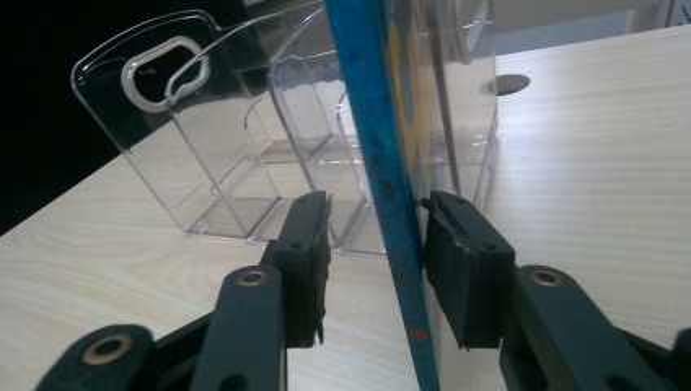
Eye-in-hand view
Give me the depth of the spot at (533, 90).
31.6 centimetres from the camera.
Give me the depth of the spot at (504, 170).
24.4 centimetres from the camera.
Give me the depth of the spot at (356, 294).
20.0 centimetres from the camera.
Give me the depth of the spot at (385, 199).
7.7 centimetres from the camera.
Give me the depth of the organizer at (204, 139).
25.3 centimetres from the camera.
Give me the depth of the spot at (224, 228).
28.5 centimetres from the camera.
